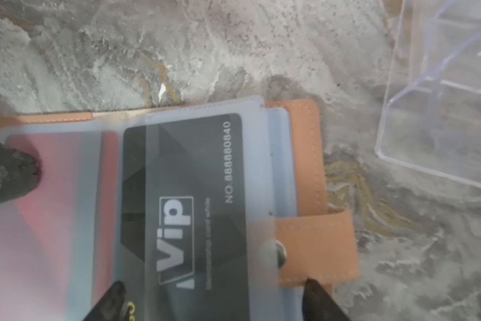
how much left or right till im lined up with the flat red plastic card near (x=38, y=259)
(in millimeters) left 74 millimeters
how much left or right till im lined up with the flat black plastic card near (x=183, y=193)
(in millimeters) left 14 millimeters
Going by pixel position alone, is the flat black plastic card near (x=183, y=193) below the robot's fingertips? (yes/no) no
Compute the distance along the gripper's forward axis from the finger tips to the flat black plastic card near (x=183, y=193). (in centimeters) about 2.4 centimeters
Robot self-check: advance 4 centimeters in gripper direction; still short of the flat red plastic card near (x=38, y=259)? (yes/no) no
